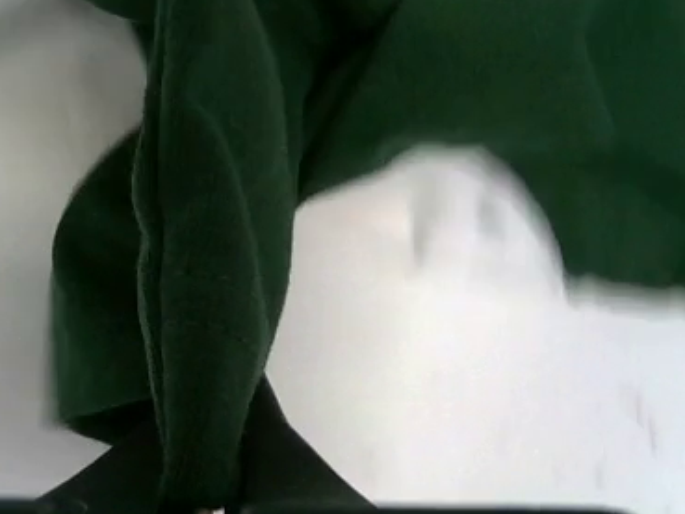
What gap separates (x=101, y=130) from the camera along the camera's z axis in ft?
0.582

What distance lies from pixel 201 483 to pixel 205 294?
37mm

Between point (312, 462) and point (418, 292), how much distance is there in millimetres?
141

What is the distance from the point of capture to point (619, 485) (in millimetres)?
298

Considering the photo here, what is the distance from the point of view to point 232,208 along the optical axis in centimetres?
12.1

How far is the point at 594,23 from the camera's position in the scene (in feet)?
0.648

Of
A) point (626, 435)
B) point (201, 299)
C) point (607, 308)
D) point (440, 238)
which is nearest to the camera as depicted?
point (201, 299)

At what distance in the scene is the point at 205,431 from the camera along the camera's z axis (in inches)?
3.77

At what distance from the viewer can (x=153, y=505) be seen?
0.071 metres

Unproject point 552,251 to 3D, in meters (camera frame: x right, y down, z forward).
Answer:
(0.065, -0.001, 0.236)

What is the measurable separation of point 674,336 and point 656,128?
3.54 inches

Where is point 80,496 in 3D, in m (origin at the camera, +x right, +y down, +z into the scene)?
(-0.028, 0.026, 0.074)

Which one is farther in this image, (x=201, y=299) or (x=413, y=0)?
(x=413, y=0)

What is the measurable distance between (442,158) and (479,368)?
79mm

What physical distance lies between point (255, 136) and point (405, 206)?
8.7cm

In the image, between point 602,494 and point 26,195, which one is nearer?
point 26,195

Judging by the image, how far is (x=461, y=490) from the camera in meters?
0.272

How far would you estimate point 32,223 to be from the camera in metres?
0.181

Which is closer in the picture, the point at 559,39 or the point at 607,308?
the point at 559,39

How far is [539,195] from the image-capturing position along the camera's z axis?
0.727 feet

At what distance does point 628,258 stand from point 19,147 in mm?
184

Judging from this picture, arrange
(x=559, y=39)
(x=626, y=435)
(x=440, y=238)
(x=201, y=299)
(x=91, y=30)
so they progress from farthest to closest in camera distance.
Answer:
(x=626, y=435) → (x=440, y=238) → (x=559, y=39) → (x=91, y=30) → (x=201, y=299)

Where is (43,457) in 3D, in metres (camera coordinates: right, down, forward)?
(-0.091, 0.061, 0.211)
